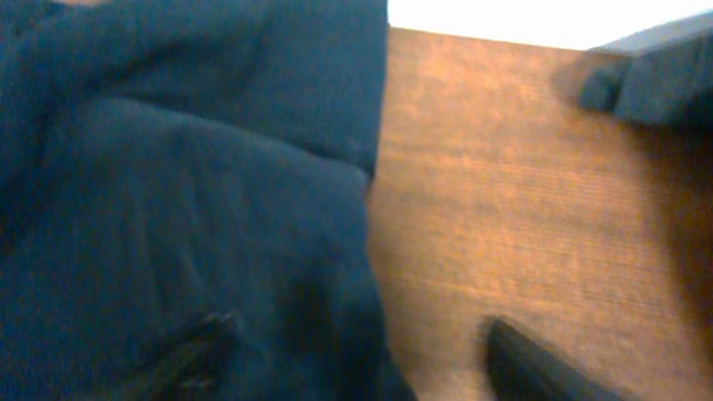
* **the surface at (275, 254) z-depth:** 16.3 cm.
* **the surface at (176, 221) range from camera:** 17.1 cm.
* **the surface at (546, 32) → the surface at (56, 37) length:** 28.4 cm.
* **measured depth of the surface at (546, 32):** 19.8 cm.
